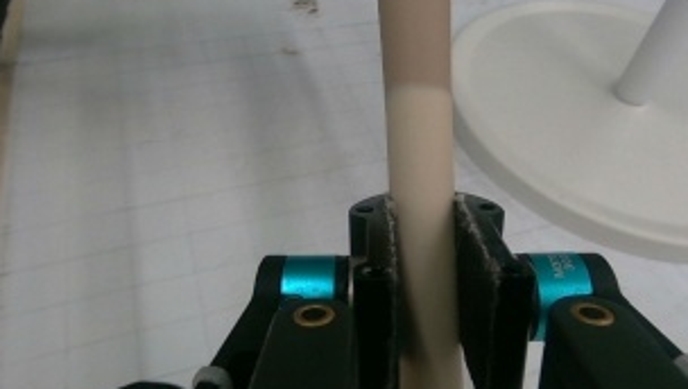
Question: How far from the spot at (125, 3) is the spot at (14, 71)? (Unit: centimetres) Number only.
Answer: 8.3

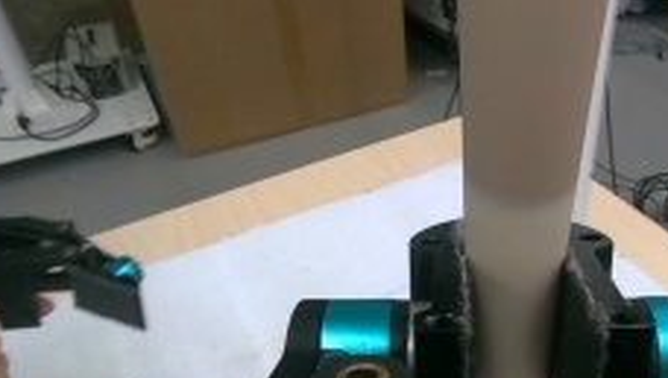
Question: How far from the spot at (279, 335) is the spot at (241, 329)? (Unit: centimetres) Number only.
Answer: 3.0

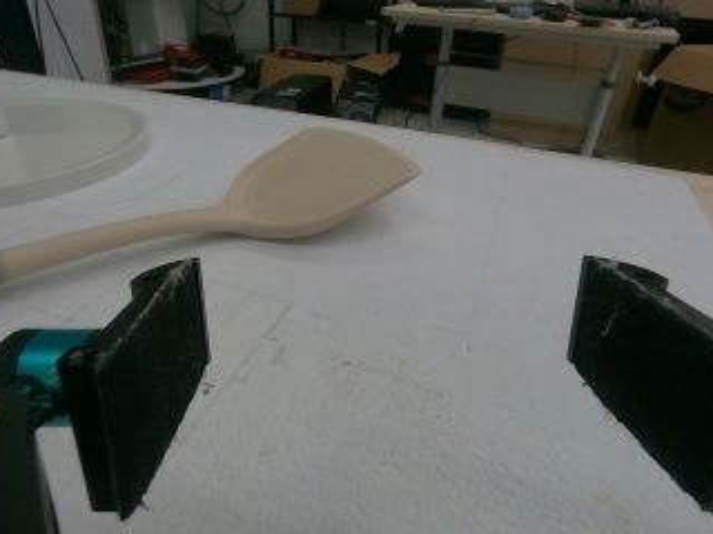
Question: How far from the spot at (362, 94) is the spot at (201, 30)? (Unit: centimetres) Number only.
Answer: 199.2

